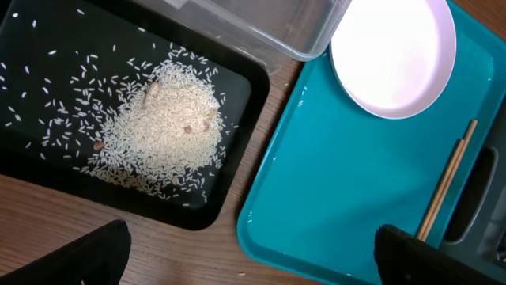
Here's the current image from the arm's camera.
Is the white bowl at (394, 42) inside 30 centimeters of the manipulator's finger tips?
nope
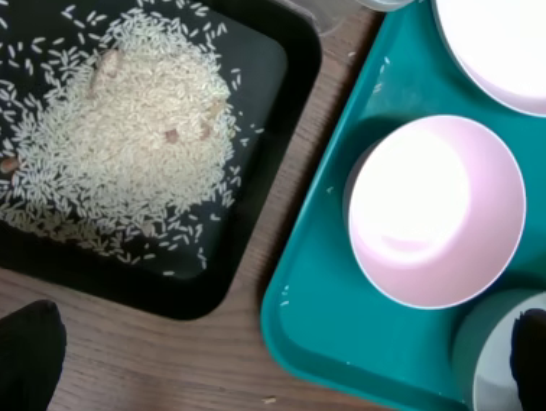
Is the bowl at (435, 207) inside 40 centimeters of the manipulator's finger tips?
yep
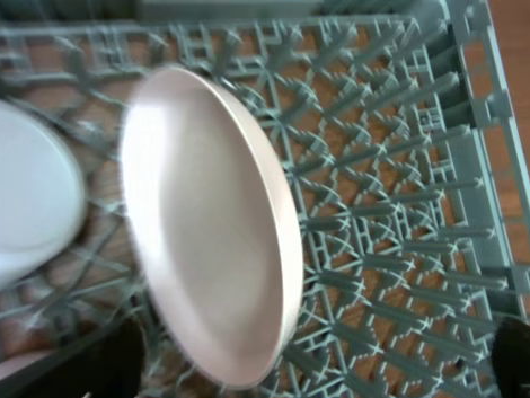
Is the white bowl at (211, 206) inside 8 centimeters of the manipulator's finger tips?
nope
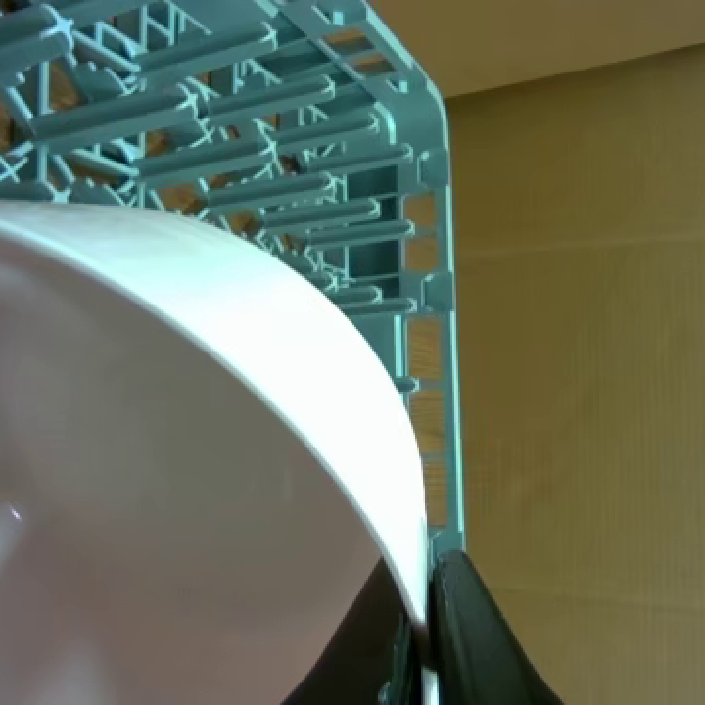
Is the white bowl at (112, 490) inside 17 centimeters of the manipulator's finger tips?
yep
